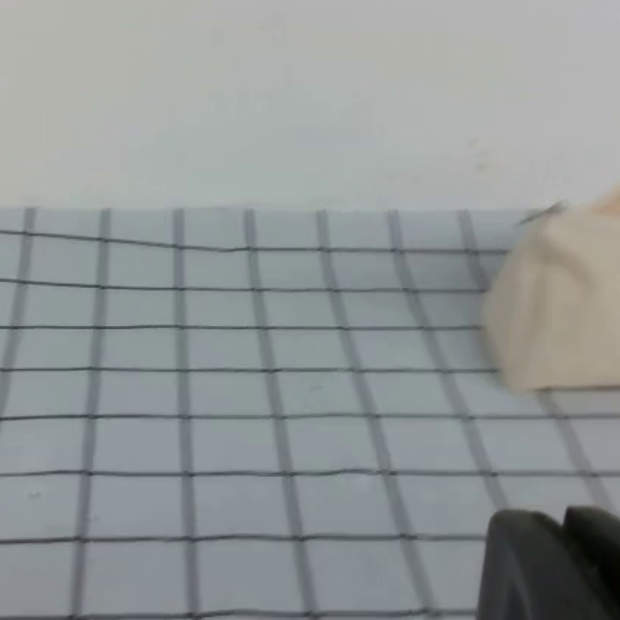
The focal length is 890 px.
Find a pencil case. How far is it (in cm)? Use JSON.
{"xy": [603, 300], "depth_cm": 42.6}
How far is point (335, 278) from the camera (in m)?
0.546
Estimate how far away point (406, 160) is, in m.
0.567
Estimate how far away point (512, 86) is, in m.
0.536
